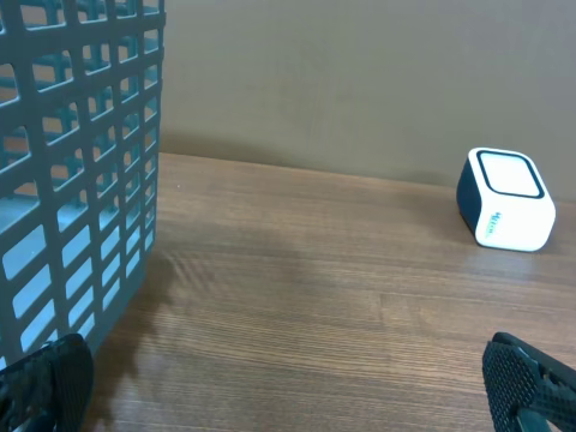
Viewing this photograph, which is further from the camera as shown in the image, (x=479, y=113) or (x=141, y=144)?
(x=479, y=113)

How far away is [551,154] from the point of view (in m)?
0.584

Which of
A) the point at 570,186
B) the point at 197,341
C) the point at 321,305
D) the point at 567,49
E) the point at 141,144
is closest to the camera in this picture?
the point at 141,144

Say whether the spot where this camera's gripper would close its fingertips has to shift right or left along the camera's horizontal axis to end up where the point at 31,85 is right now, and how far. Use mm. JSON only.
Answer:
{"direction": "left", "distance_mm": 99}

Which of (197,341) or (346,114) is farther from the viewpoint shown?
(346,114)

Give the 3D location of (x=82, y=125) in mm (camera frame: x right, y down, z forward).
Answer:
(-101, -44, 191)

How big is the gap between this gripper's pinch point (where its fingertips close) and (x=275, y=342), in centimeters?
23.5

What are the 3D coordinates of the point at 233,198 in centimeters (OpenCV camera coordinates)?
(-7.3, -2.3, 52.0)

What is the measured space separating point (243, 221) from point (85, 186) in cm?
27.3

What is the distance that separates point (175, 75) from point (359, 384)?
1.617 feet

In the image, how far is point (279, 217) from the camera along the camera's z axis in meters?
0.491

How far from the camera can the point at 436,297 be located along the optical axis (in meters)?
0.387

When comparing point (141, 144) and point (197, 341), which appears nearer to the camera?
point (141, 144)

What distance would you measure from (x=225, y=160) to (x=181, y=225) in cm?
19.8

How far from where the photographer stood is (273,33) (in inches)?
21.11

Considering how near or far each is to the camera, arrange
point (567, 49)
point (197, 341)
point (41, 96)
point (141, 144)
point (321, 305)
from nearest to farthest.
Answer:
point (41, 96)
point (141, 144)
point (197, 341)
point (321, 305)
point (567, 49)

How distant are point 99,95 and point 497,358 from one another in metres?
0.209

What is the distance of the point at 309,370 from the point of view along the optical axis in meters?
0.299

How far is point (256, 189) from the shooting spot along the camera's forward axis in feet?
1.804

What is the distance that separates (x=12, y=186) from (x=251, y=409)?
0.203 m

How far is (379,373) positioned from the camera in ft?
0.990

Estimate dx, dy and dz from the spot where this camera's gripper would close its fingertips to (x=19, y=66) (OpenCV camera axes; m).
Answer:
(-0.098, -0.088, 0.046)

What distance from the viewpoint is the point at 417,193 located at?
58.4 centimetres

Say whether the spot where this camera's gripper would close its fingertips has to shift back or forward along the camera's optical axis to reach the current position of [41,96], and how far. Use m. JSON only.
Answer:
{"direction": "forward", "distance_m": 0.061}

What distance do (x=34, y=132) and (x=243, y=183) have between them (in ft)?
1.345

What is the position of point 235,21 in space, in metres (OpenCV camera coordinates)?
(-0.072, -0.267, 0.533)

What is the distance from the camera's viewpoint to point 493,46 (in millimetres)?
517
